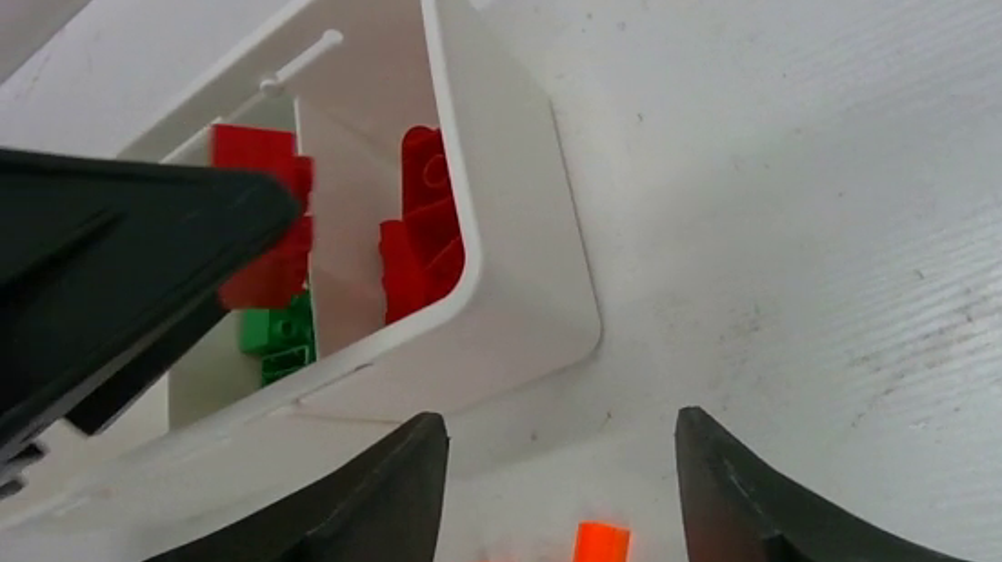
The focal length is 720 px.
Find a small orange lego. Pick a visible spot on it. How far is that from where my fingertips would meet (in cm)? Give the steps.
Where the fingertips would meet: at (560, 425), depth ~ 14.9 cm
Small orange lego: at (604, 544), depth ~ 24.4 cm
Forward = object depth - fingertip depth = 24.4 - 14.9 = 9.5 cm
Right of the fingertips ~ 1.2 cm
Down from the fingertips ~ 5.3 cm
Total distance = sqrt(forward**2 + right**2 + down**2) = sqrt(9.5**2 + 1.2**2 + 5.3**2) = 10.9 cm
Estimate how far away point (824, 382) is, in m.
0.224
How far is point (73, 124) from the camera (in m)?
0.557
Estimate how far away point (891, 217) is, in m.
0.224
